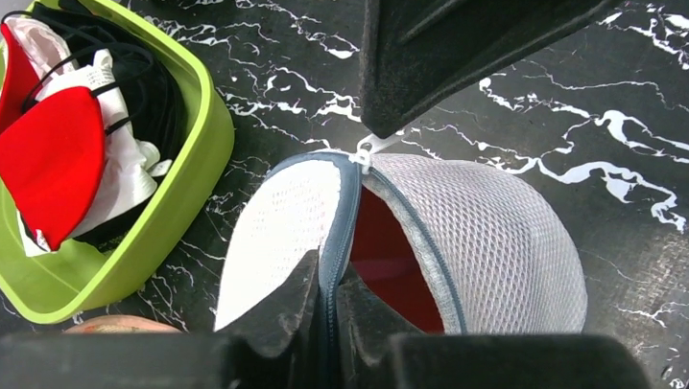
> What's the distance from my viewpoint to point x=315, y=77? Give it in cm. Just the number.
40.9
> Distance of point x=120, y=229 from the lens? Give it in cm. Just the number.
37.3
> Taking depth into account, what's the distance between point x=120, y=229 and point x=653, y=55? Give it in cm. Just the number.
45.5
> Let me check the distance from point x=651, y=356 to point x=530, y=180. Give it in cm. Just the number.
13.5
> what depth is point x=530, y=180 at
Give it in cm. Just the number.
31.2
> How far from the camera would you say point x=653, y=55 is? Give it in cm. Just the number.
30.8
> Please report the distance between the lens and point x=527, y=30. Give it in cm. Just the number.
11.4
